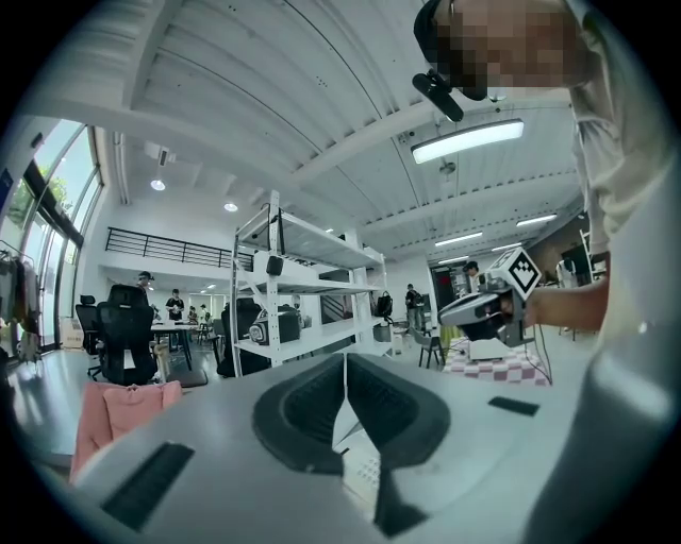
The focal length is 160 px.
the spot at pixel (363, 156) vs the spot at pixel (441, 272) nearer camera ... The spot at pixel (363, 156).
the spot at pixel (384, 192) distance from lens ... 238cm.
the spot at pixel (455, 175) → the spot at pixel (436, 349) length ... 262cm.
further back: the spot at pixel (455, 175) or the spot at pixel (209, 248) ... The spot at pixel (209, 248).
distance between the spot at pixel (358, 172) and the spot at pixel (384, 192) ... 65cm.
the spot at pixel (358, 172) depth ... 194cm.
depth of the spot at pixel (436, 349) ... 198cm.
